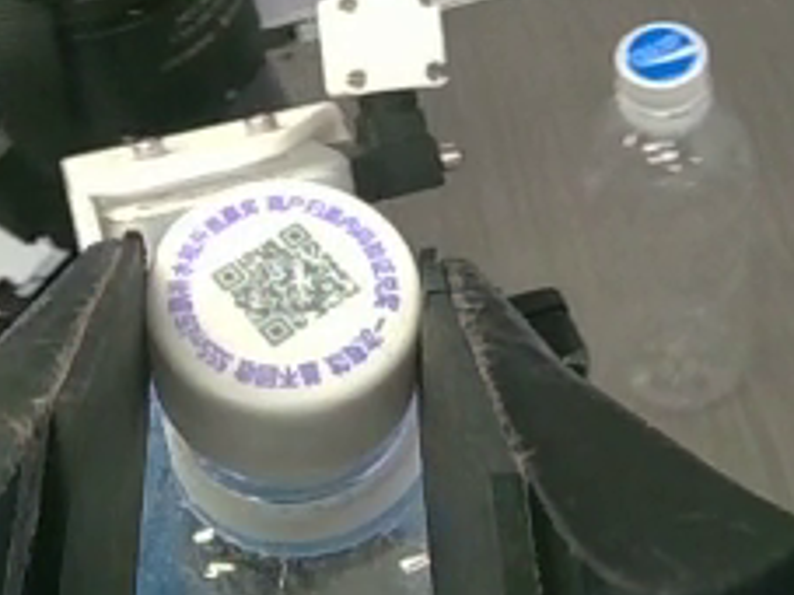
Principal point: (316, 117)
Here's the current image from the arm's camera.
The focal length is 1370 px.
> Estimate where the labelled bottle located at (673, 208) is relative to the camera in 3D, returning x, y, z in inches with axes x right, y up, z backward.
[5.1, -1.3, -19.6]
